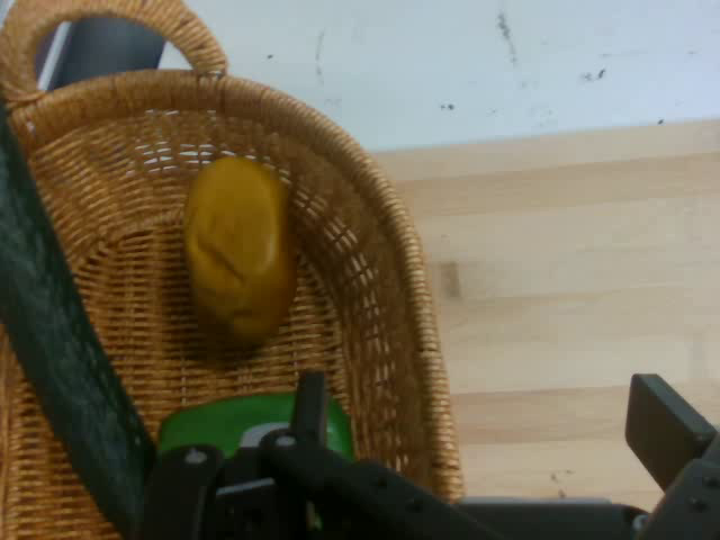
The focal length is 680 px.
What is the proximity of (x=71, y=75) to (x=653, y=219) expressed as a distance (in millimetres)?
356

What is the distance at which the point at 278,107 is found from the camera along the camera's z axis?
0.32m

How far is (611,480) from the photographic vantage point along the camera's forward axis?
31.2 cm

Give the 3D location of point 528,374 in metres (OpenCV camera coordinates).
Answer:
(0.082, 0.051, 0.334)

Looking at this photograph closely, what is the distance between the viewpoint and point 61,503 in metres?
0.32

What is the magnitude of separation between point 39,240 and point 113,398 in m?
0.07

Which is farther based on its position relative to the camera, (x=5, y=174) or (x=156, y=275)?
(x=156, y=275)

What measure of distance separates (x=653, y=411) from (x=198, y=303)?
0.688 feet

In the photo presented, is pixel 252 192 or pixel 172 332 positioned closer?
pixel 252 192

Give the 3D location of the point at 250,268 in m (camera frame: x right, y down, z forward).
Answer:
(-0.049, 0.000, 0.302)

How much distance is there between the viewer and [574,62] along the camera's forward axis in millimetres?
410

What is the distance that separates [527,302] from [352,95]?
171mm

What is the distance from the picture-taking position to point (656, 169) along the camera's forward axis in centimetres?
36.2

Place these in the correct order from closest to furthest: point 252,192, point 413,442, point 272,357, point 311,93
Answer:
point 413,442, point 252,192, point 272,357, point 311,93

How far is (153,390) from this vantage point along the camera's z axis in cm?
34.3

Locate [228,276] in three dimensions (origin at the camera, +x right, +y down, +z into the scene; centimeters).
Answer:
(-5.9, 0.3, 30.3)

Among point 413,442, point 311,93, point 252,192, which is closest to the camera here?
point 413,442

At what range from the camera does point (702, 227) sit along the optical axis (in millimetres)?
348

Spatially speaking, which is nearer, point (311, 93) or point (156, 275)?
point (156, 275)

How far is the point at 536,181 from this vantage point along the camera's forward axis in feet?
1.21

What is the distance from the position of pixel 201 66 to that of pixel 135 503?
0.20 m

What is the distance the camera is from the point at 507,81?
41.1cm

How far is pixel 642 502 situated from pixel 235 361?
201 millimetres
